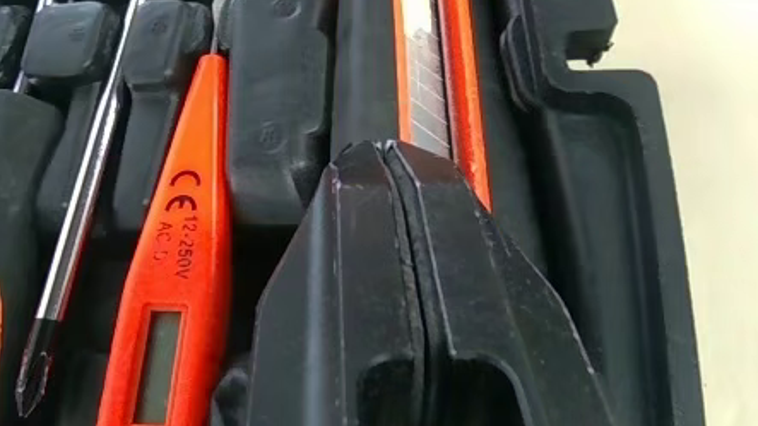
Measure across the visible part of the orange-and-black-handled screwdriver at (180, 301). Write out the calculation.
True size ~ 1.8 cm
Endpoints: (124, 291), (229, 310)
Size in the image = sqrt((229 - 124)**2 + (310 - 291)**2) = 107 px
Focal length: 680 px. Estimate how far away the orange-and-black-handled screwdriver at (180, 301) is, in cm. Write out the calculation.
Depth = focal length * true size / size in the image = 680 * 1.8 / 107 = 11.4 cm
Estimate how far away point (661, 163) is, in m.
0.10
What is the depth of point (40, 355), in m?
0.12
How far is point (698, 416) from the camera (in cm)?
8.7
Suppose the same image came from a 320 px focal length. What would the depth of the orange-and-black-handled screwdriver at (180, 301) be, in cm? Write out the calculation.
Depth = focal length * true size / size in the image = 320 * 1.8 / 107 = 5.4 cm
